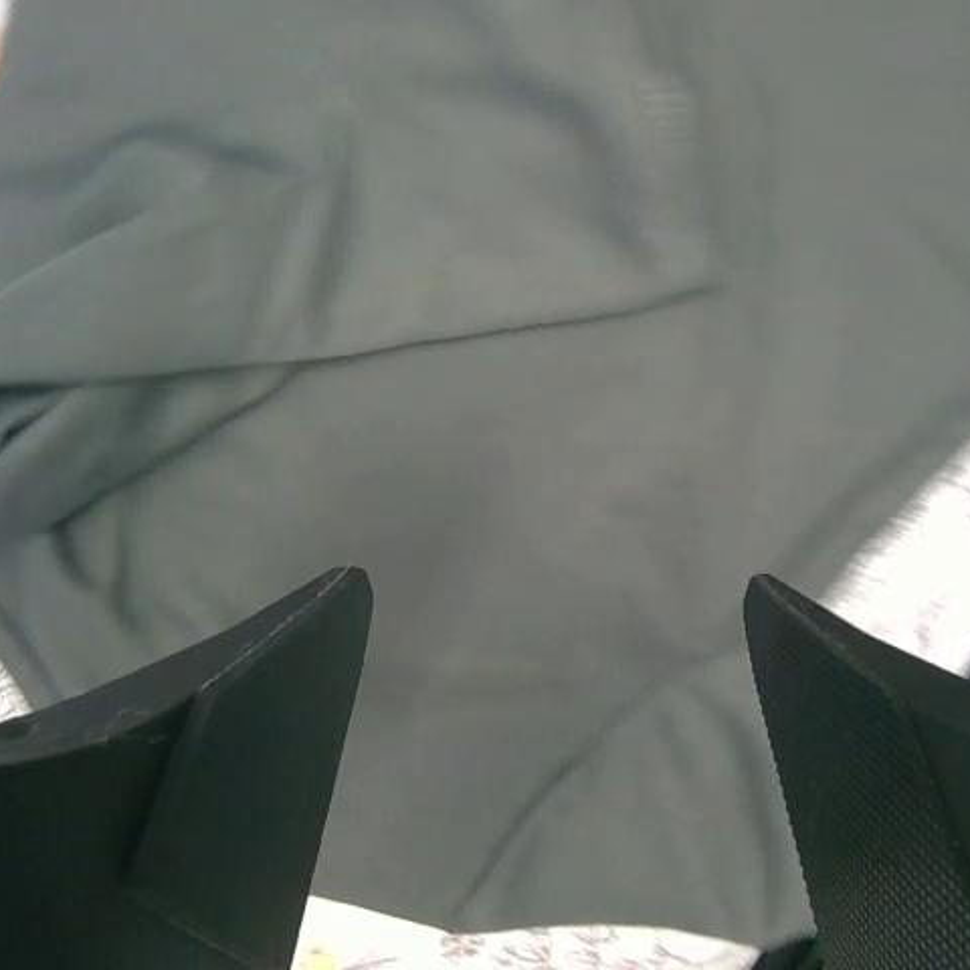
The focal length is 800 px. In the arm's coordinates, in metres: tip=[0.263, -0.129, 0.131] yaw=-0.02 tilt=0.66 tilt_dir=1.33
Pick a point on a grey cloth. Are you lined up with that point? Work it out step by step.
Grey cloth: at (562, 314)
Where the gripper would land, going straight down: (496, 462)
Gap right in the picture ≈ 0.022 m
Gap up in the picture ≈ 0.048 m
Picture right, in the arm's axes = (cos(yaw), sin(yaw)) = (cos(-0.02), sin(-0.02)) = (1.000, -0.020)
Picture up, in the arm's axes = (-sin(yaw), cos(yaw)) = (0.020, 1.000)
Move = gap right · picture right + gap up · picture up = 0.022 · (1.000, -0.020) + 0.048 · (0.020, 1.000) = (0.023, 0.048) m
Goal = tip + move = (0.263, -0.129) + (0.023, 0.048) = (0.286, -0.081) m
Distance to move = √(0.023² + 0.048²) = 0.053 m
Lined up (within 0.02 m)? 0.053 ≥ 0.02, so no
